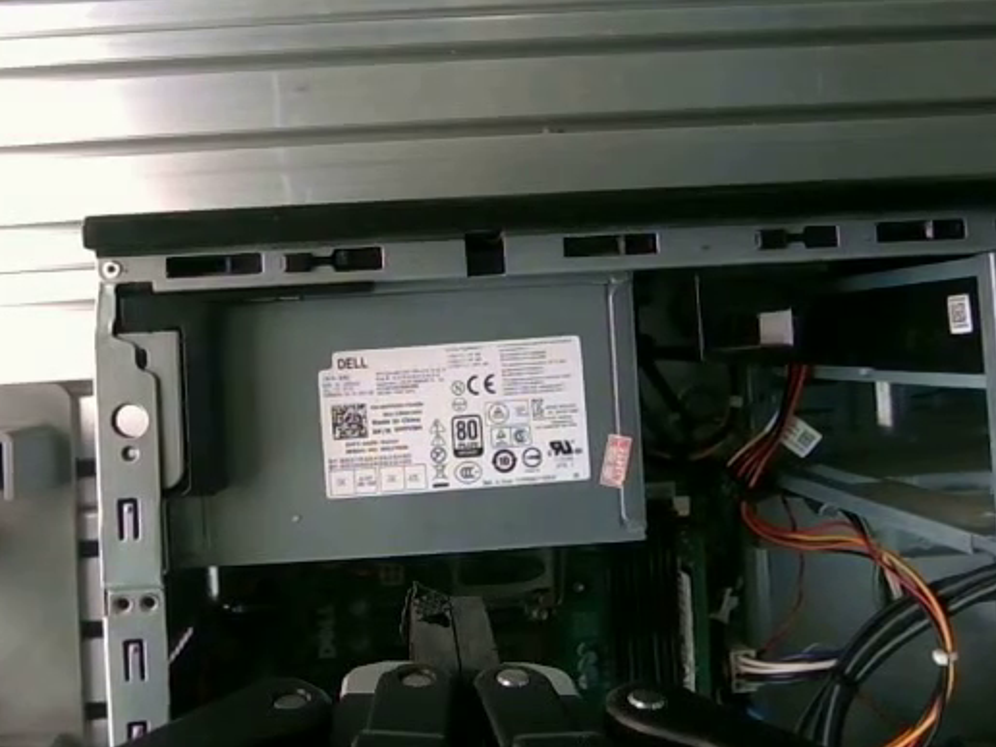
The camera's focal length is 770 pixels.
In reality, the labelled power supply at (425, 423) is 7.6 centimetres wide.
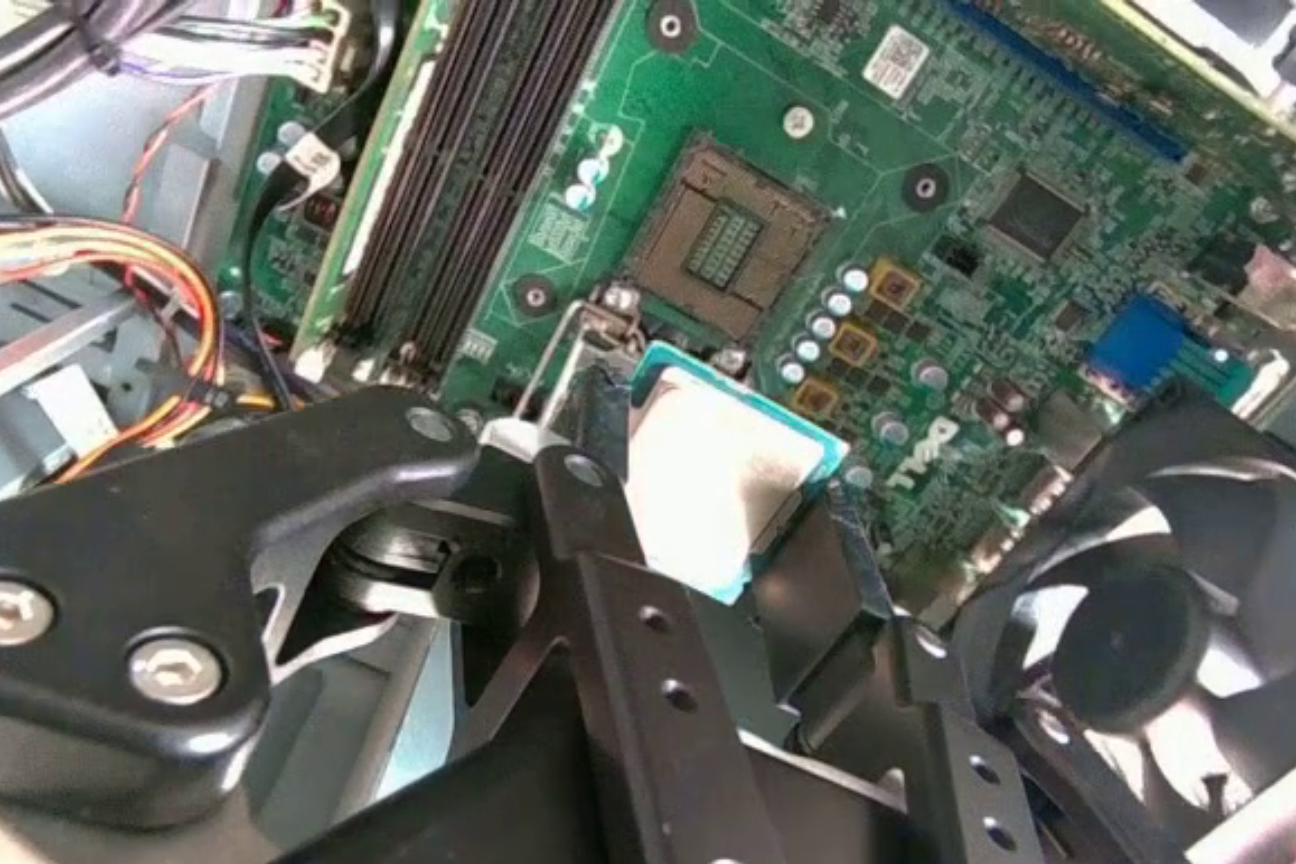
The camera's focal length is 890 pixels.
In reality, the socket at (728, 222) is 4.2 centimetres wide.
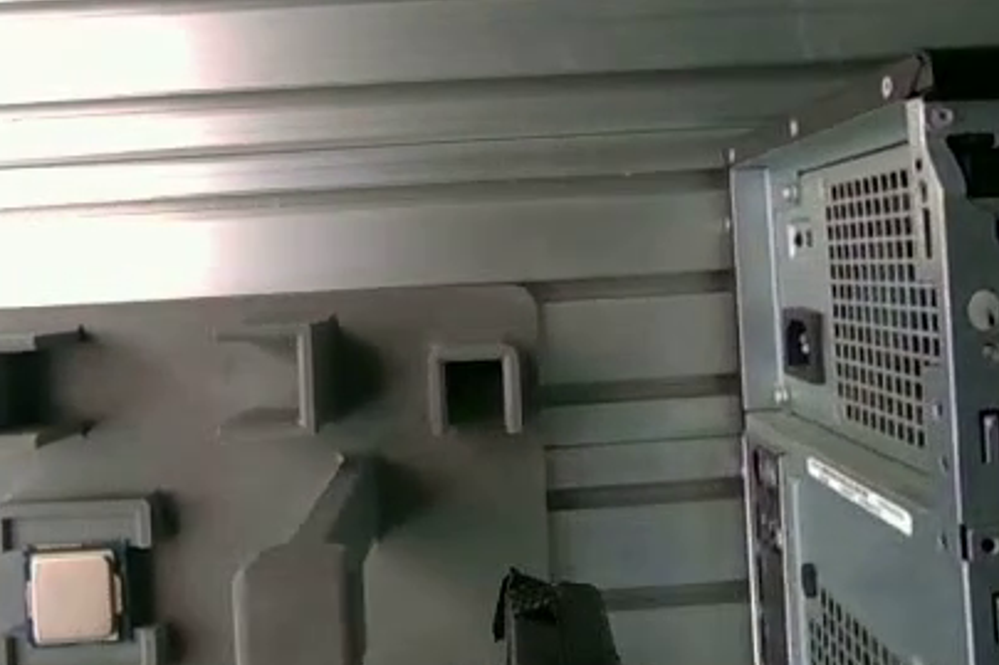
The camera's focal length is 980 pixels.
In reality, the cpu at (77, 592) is 3.3 centimetres wide.
